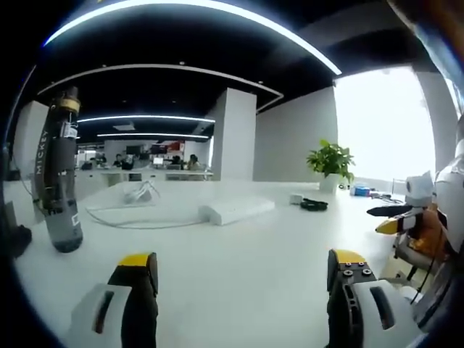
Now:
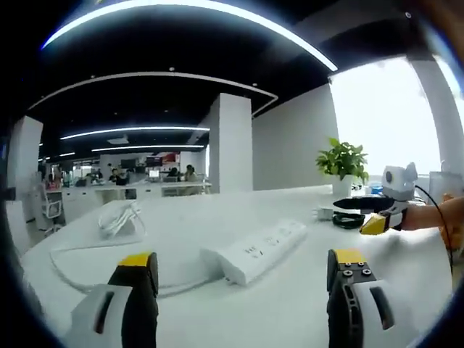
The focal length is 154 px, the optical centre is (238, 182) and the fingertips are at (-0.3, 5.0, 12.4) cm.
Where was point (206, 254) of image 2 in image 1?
[202, 207]
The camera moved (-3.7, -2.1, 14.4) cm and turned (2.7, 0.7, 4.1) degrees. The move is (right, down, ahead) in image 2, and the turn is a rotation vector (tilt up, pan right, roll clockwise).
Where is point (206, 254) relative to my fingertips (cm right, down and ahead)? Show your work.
Match in image 1: (202, 207)
Lens distortion: too large to triangulate
Estimated depth ≈ 20.6 cm
Right of the camera ≈ -4.8 cm
Down from the camera ≈ 10.5 cm
Offset = (right, down, depth) - fingertips = (-4.8, 10.5, 20.6) - (-0.3, 5.0, 12.4) = (-4.5, 5.5, 8.2) cm
Between the fingers? no
